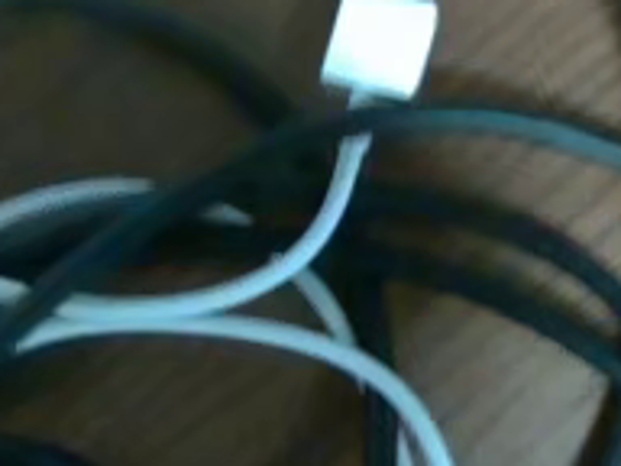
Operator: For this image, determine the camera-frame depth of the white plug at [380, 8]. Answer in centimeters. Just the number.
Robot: 14.9
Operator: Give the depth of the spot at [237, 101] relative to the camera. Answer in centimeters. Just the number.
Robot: 16.3
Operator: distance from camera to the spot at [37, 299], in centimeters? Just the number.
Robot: 14.8
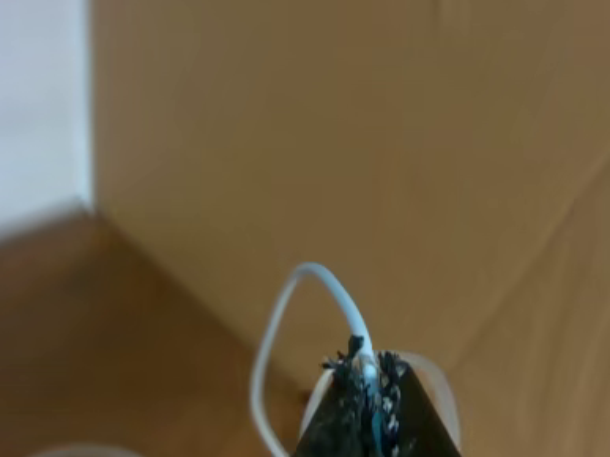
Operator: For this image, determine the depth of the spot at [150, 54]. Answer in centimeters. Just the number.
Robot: 43.5
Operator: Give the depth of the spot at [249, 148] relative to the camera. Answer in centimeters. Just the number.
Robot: 40.7
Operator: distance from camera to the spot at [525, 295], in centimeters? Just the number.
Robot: 31.0
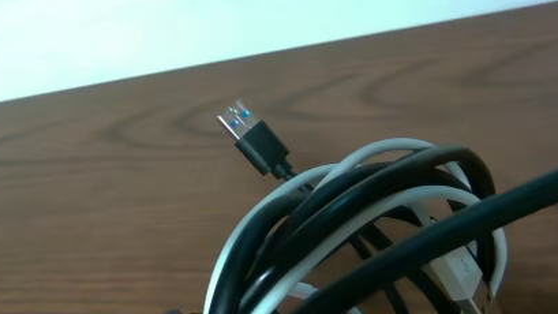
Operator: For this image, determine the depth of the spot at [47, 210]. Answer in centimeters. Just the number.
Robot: 43.3
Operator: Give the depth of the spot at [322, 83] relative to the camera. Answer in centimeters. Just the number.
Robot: 50.1
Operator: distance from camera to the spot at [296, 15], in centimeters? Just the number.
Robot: 51.7
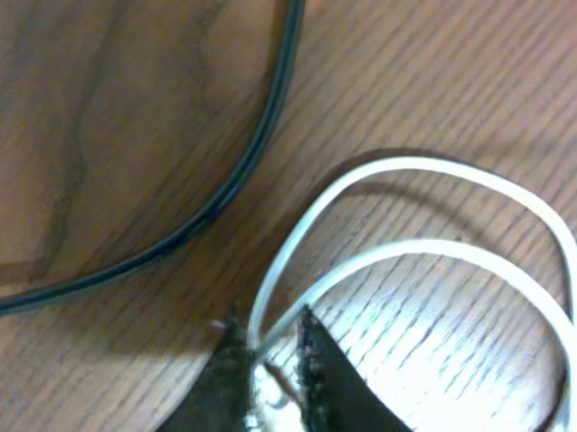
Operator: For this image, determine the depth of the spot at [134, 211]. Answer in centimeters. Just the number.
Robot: 10.1
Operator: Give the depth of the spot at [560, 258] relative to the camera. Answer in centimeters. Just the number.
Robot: 11.7
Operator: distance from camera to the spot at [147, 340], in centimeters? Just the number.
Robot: 10.6
